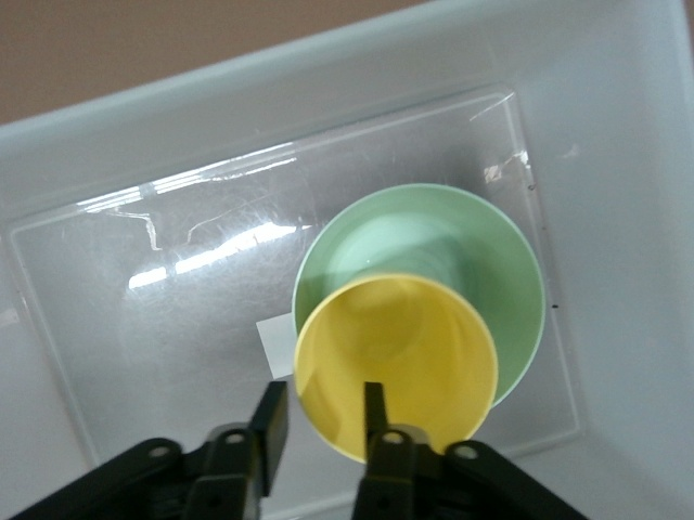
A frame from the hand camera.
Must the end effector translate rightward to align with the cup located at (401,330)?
yes
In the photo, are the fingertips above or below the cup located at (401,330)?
below
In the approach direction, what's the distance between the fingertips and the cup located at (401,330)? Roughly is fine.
3 in
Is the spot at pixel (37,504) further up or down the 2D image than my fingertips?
down
